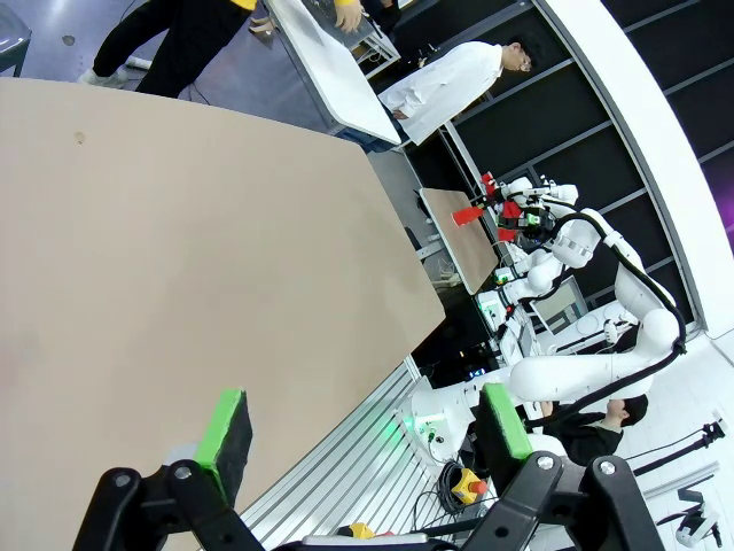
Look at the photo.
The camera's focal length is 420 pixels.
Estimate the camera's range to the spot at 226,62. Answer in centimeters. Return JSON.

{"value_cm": 221.0}

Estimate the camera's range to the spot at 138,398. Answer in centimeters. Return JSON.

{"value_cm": 36.9}

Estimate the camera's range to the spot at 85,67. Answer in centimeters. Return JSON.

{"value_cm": 133.2}

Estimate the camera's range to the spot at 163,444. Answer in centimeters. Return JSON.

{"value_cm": 36.8}

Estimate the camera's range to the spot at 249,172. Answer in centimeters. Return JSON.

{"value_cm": 70.2}

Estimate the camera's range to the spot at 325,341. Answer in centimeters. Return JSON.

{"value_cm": 68.3}

